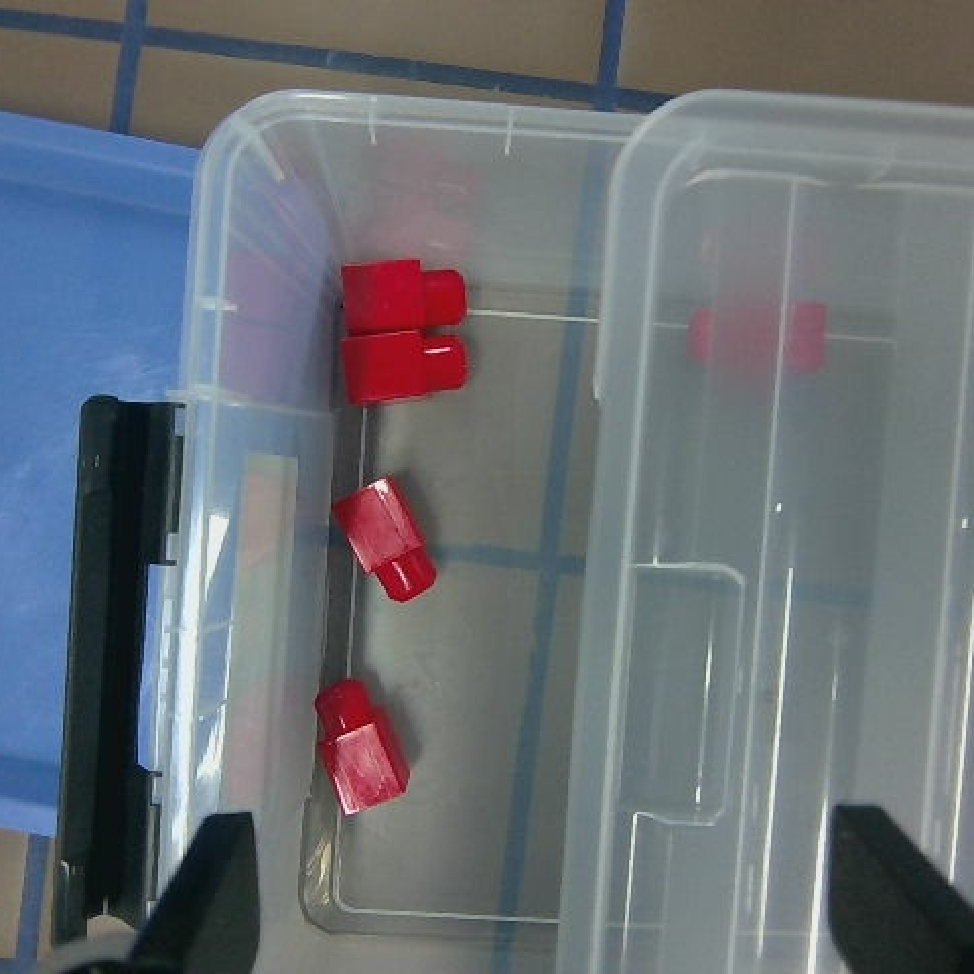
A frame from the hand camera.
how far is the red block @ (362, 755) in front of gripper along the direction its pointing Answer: 0.267 m
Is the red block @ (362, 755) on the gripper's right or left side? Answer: Left
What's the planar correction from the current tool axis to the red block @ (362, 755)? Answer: 0.062 m left, 0.096 m down
